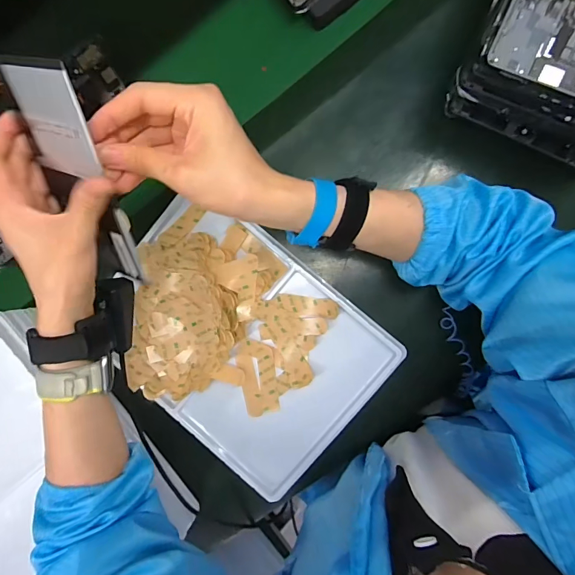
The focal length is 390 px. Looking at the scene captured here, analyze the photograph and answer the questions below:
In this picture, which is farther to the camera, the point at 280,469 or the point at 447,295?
the point at 280,469

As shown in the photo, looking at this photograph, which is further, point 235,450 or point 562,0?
point 235,450

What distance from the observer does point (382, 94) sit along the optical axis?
451mm

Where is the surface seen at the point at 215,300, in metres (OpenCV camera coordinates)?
(-0.081, 0.015, 0.441)

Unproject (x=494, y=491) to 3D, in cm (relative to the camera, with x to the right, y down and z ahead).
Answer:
(12.6, 12.4, 23.9)

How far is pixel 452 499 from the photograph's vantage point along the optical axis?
25.6cm

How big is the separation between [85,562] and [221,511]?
205mm

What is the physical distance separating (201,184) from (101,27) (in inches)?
13.97

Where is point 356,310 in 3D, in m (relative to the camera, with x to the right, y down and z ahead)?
(0.080, 0.026, 0.456)

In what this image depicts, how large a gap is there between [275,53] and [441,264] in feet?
1.059

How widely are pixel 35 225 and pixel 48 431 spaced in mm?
172

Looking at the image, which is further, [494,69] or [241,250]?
[241,250]

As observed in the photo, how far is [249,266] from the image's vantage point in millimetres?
451

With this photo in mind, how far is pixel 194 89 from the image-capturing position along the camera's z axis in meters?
0.266

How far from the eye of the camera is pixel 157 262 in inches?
18.44

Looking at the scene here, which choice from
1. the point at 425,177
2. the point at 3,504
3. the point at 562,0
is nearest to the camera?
the point at 562,0

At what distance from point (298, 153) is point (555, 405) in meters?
0.353

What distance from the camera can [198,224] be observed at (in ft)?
1.530

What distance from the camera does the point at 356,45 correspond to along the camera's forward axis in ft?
1.485

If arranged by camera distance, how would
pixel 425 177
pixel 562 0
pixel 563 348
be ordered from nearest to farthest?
pixel 563 348 → pixel 562 0 → pixel 425 177

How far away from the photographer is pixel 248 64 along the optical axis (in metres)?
0.471

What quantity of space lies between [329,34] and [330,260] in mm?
263

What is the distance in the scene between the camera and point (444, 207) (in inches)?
13.01
